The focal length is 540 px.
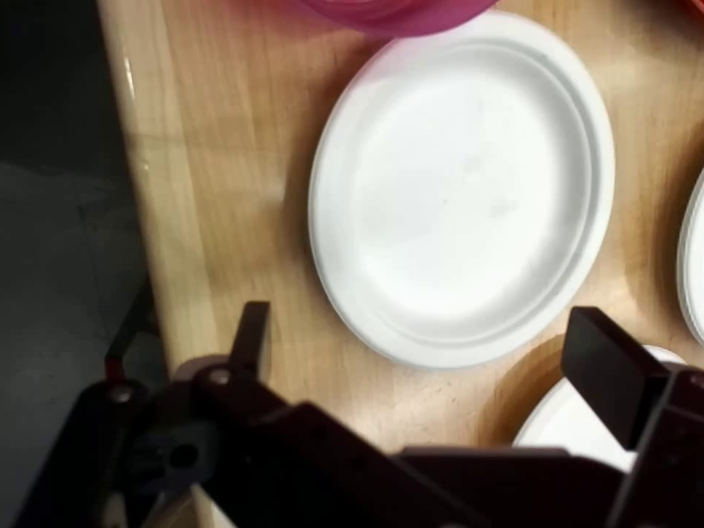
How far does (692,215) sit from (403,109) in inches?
6.58

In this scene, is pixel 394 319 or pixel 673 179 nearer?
pixel 394 319

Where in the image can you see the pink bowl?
(402, 16)

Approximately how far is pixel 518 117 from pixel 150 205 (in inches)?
6.41

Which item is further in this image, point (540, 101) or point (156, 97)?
point (540, 101)

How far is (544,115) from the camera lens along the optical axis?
24.8 centimetres

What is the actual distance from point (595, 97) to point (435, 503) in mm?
221

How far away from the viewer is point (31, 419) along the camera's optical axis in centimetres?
112.3

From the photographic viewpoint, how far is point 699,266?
0.30m

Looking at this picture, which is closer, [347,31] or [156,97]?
[156,97]

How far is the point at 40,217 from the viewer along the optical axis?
3.395ft

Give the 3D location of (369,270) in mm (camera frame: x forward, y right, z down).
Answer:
(231, 7, 3)

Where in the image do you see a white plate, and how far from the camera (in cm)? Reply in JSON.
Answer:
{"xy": [452, 199], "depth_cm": 24.3}

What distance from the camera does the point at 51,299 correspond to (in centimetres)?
107.9

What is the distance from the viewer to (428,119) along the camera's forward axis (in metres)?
0.23

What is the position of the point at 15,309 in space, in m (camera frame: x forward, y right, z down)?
(1.059, -0.685, 0.092)

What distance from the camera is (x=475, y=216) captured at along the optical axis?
250 mm

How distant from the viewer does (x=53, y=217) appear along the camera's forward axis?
1.04 meters

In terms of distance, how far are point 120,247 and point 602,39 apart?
103.7 cm
